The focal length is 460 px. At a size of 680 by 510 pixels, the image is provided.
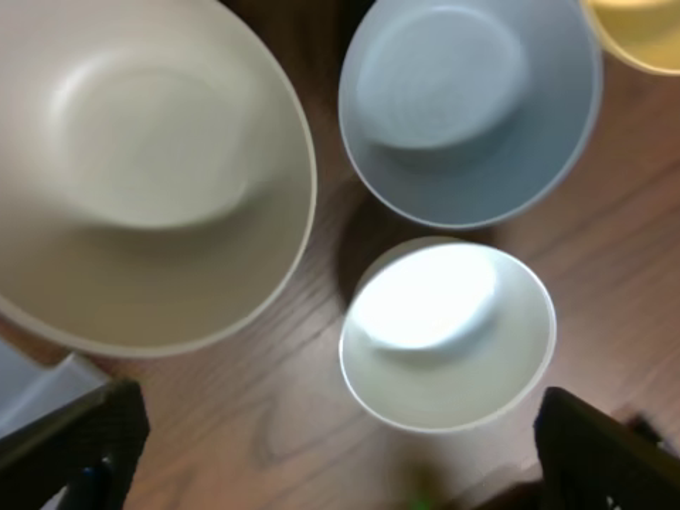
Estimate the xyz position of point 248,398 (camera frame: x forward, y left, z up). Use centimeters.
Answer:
(31.2, 6.2, -9.8)

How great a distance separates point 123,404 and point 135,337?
0.153m

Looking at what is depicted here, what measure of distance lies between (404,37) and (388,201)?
0.285 ft

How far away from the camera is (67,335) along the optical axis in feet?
0.714

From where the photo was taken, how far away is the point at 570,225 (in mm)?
281

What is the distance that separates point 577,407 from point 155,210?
0.783 ft

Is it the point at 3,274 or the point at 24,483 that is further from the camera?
the point at 3,274

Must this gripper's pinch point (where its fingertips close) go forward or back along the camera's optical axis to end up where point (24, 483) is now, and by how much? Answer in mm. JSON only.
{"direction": "back", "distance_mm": 33}

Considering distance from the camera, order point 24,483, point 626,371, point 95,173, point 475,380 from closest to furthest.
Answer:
point 24,483, point 95,173, point 475,380, point 626,371

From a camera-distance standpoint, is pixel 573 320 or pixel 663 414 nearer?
pixel 573 320

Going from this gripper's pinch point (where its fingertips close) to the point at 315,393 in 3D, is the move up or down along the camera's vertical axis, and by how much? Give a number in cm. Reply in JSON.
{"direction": "down", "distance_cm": 6.0}

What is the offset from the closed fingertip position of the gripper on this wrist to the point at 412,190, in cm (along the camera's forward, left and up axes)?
(15.2, -4.0, 6.9)

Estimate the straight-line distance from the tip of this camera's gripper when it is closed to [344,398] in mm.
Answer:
231

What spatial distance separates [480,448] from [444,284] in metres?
0.141

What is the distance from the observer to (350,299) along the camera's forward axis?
0.290m

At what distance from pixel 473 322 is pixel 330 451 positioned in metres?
0.139

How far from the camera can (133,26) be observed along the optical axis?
227 mm

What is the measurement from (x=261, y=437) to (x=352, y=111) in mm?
229

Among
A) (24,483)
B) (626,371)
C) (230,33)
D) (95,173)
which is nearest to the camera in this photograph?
(24,483)

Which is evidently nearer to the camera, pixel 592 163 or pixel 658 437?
pixel 592 163

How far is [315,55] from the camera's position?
0.237 metres

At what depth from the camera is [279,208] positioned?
0.806 ft

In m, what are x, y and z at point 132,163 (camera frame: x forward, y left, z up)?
(0.252, 0.115, 0.051)

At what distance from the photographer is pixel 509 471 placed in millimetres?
350

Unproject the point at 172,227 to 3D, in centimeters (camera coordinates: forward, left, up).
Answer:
(26.6, 9.8, 1.6)

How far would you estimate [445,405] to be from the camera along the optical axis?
29.4 cm

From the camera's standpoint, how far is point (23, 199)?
0.771 feet
